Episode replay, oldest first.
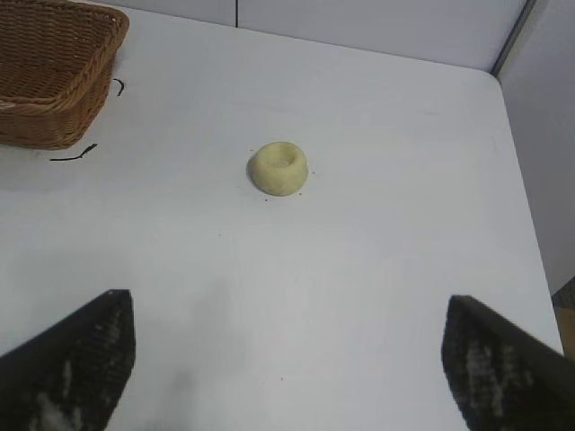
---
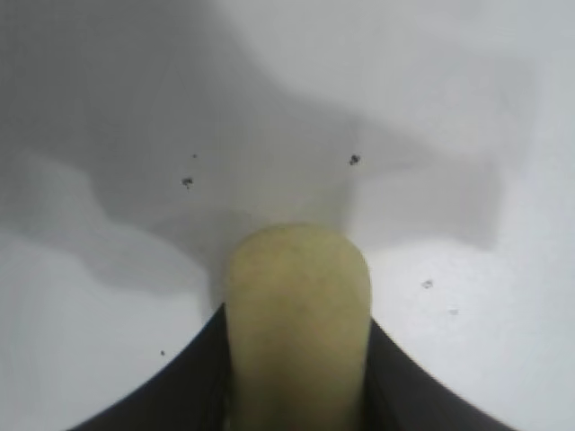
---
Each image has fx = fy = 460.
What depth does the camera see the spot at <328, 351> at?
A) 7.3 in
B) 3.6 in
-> B)
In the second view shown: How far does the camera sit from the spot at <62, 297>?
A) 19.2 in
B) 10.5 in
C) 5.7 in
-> C)
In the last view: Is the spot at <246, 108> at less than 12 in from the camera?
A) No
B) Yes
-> B)
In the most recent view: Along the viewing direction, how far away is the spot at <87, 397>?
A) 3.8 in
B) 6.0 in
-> B)
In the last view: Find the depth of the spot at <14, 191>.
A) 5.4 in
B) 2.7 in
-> A)
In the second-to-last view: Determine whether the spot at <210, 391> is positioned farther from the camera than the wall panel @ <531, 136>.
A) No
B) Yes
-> A)
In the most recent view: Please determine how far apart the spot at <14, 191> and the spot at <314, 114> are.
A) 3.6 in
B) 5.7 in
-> A)
